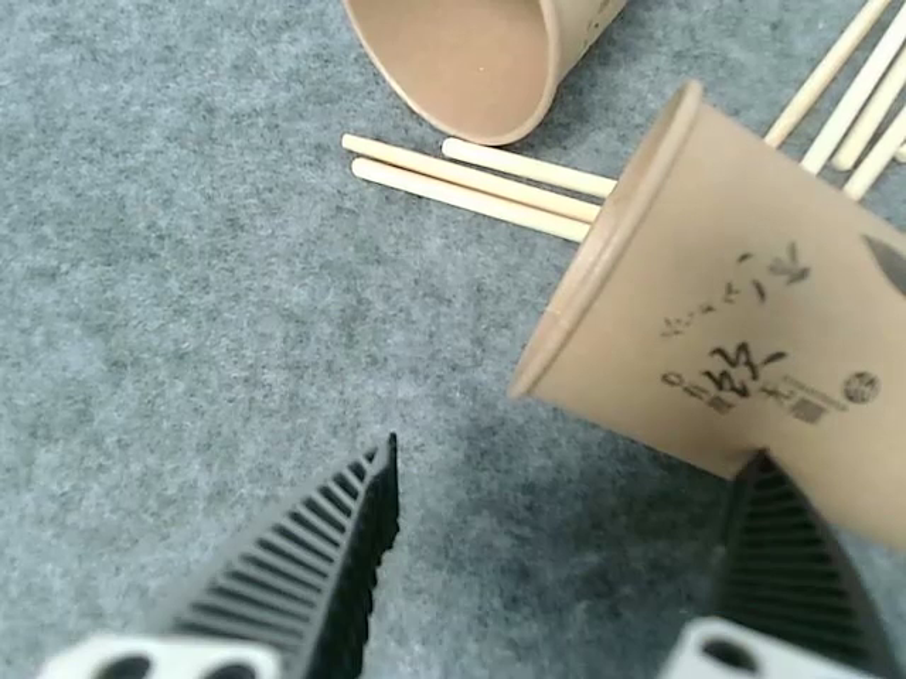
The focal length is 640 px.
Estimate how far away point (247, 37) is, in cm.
19.4
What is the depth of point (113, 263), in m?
0.176
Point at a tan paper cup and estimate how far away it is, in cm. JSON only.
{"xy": [736, 313], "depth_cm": 9.4}
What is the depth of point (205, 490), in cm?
15.7
